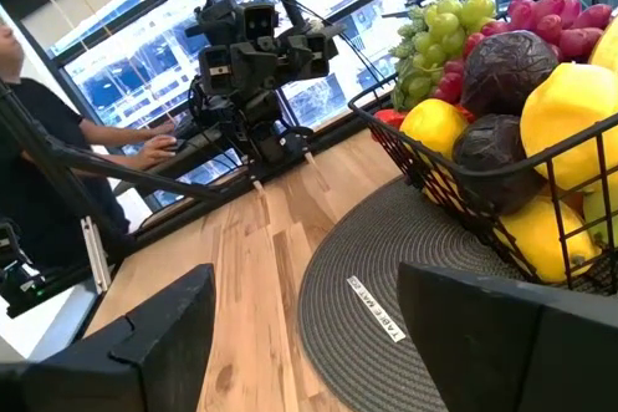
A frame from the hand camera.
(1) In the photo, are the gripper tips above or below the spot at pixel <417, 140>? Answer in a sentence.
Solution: The gripper tips appear below the spot at pixel <417, 140> in the photo.
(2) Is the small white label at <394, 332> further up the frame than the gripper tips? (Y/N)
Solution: N.
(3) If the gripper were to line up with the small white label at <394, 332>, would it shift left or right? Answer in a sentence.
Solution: With the gripper as reference, the small white label at <394, 332> sits to the right.
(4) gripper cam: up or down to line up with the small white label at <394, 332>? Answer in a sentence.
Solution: In this camera frame, the fingers aim at the small white label at <394, 332> once they move down.
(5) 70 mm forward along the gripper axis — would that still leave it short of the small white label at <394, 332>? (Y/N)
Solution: Y.
